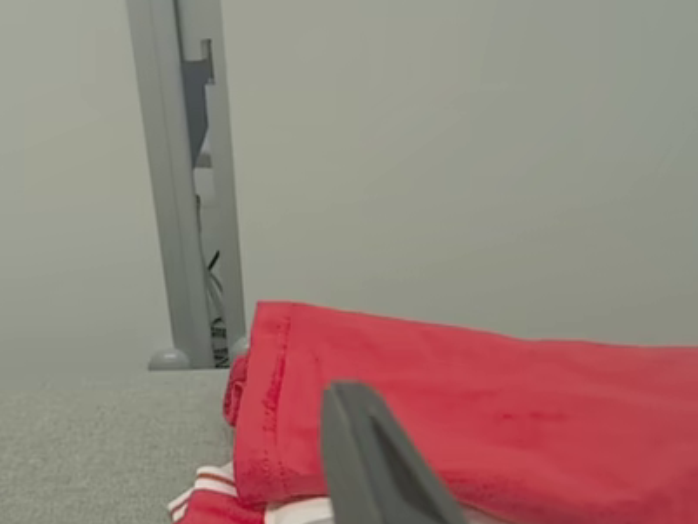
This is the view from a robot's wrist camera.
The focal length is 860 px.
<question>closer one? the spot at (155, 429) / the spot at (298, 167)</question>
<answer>The spot at (155, 429).</answer>
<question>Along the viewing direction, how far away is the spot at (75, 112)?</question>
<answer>0.661 m.</answer>
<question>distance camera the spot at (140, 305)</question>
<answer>0.724 m.</answer>
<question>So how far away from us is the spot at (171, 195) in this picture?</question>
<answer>0.698 m.</answer>
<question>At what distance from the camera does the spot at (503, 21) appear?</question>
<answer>0.677 m.</answer>
